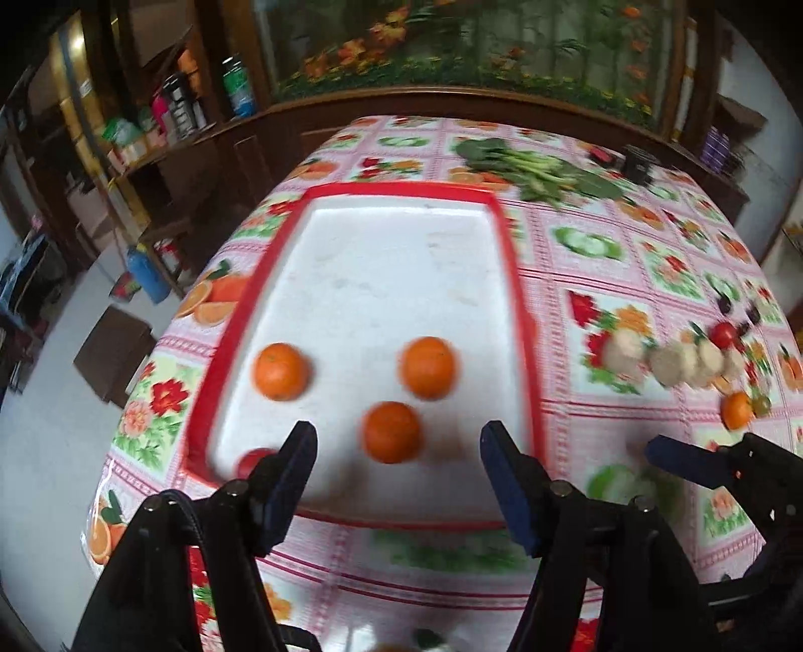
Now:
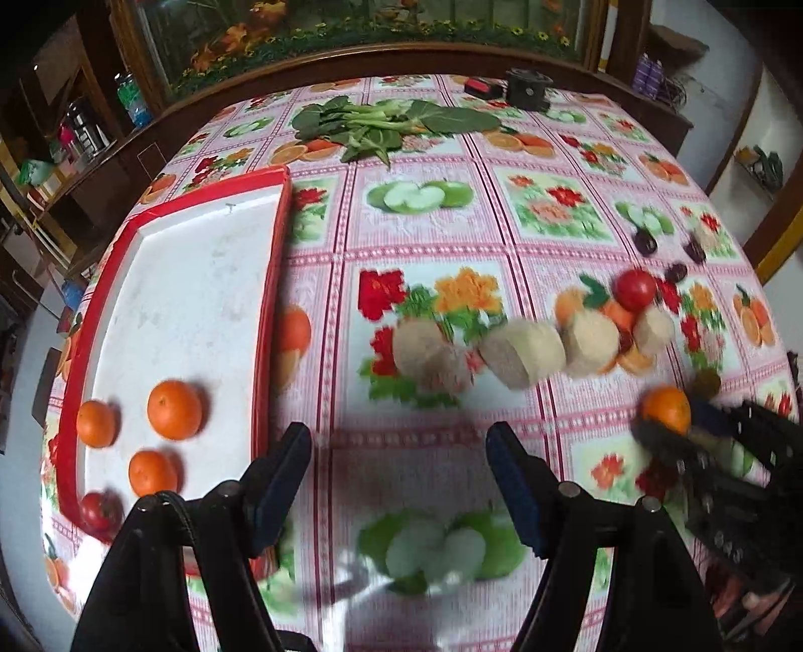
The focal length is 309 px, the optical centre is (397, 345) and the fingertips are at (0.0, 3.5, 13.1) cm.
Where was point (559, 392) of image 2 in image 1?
[686, 394]
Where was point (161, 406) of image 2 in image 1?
[429, 363]
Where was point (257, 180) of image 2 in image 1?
[458, 192]
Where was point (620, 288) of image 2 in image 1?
[713, 334]
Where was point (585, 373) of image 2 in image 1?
[698, 385]
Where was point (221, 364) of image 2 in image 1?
[462, 339]
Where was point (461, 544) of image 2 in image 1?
[645, 489]
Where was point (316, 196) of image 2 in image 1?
[508, 222]
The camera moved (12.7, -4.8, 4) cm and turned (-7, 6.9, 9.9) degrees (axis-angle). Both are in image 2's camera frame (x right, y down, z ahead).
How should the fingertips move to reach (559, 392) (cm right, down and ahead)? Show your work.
Match in image 1: (686, 394)
Lens distortion: large, but it has little effect on this depth
Corrected for the turn = (686, 394) rotated by (7, -6.9, -9.9) degrees = (623, 311)
Parallax in y = 311 - 392 = -81 px
Pixels from centre = 311 - 345 = -34 px
Depth = (focal length * move down - pixels from centre * move ahead) / parallax = (309 * (-4.8) - (-34) * 4) / (-81) = (-1483.2 - (-136)) / (-81) = -1347.2 / (-81) = 16.6 cm
Right of the camera ~ 9.8 cm
Down from the camera ~ 2.8 cm
Offset = (right, down, depth) - fingertips = (9.8, 2.8, 16.6) - (0.0, 3.5, 13.1) = (9.8, -0.7, 3.5) cm
Would the fingertips close on that exact spot? no
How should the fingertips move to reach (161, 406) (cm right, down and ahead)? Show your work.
Match in image 1: (429, 363)
Lens distortion: too large to triangulate
Depth ~ 13.0 cm
Right of the camera ~ -12.9 cm
Down from the camera ~ 3.4 cm
Offset = (right, down, depth) - fingertips = (-12.9, 3.4, 13.0) - (0.0, 3.5, 13.1) = (-12.9, -0.1, -0.1) cm
Would the fingertips close on that exact spot? no
